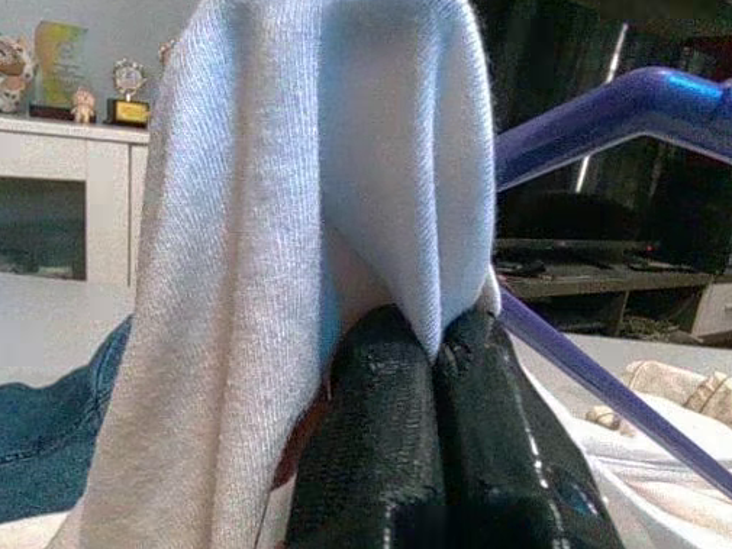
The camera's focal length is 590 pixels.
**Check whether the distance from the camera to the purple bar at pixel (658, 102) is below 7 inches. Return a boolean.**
true

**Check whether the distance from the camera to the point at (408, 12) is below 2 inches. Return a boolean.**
false

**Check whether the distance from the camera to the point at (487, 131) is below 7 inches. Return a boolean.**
true

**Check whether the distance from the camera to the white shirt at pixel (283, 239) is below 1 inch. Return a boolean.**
false

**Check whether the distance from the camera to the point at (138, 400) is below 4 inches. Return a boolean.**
true

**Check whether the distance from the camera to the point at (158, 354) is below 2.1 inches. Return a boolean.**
false

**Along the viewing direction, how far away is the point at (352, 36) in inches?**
Approximately 2.7 inches.

